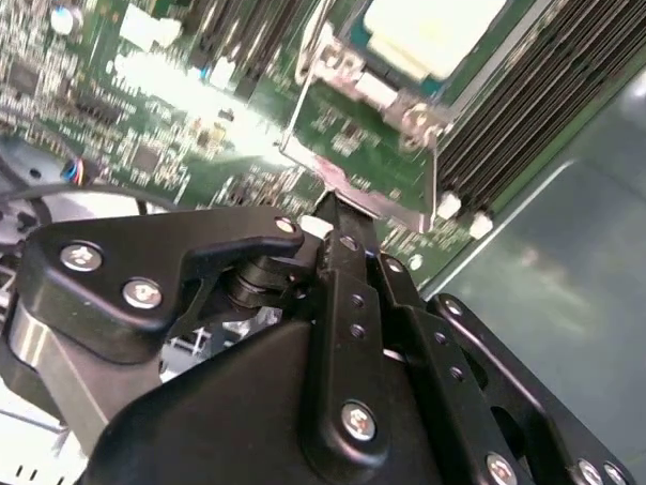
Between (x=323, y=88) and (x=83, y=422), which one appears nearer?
(x=83, y=422)

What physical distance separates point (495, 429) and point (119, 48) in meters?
0.188

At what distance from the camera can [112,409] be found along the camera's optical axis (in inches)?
2.41

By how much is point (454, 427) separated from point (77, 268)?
6.7cm

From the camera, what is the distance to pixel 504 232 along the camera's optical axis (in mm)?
211

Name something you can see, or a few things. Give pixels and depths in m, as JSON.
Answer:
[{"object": "grey cpu cover", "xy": [381, 91], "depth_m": 0.178}]

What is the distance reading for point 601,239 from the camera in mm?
162

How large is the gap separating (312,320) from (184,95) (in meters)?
0.136

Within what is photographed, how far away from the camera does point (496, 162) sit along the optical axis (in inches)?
7.83

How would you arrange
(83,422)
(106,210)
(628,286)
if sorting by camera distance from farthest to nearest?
(106,210), (628,286), (83,422)

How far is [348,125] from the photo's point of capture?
191 mm

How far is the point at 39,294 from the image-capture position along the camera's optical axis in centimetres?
6.5

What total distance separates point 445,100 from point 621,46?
0.073 metres

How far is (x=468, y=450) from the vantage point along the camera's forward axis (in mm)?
67

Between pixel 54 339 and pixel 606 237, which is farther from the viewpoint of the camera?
pixel 606 237

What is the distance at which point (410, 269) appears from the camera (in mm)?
236

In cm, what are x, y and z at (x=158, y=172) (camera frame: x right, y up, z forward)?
(-7.9, 3.4, 20.3)

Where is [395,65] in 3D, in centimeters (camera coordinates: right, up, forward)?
(2.9, 7.2, 17.2)
